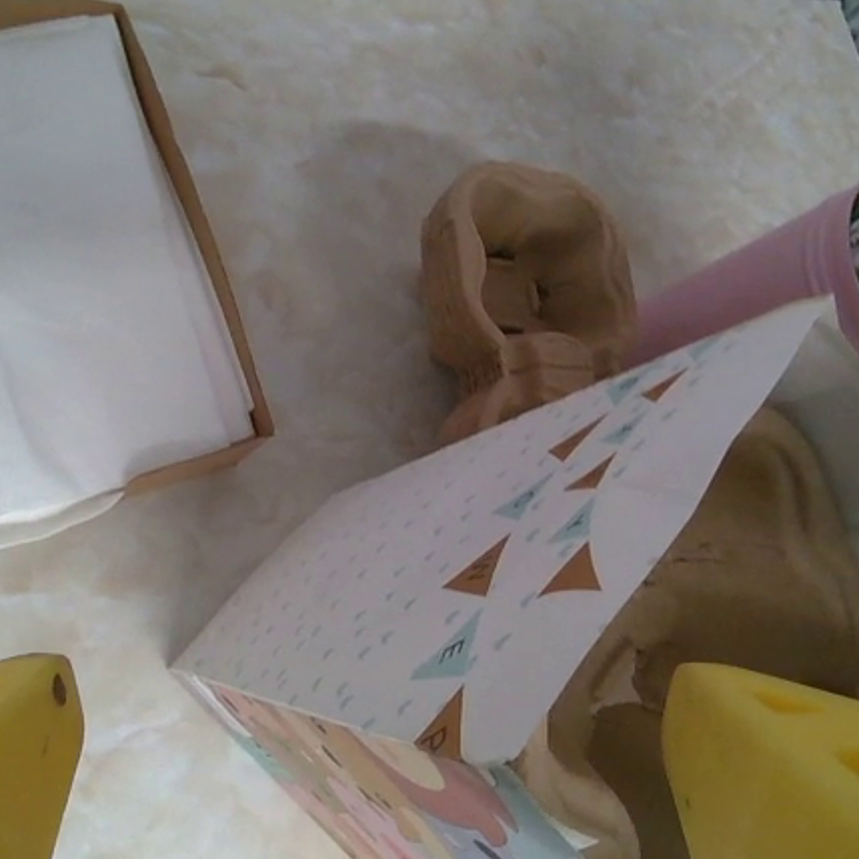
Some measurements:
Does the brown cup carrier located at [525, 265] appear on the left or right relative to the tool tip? right
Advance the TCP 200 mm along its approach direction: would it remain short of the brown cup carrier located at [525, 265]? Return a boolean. true
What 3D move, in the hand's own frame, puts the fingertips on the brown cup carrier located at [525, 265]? right by 83 mm, down by 45 mm and forward by 351 mm
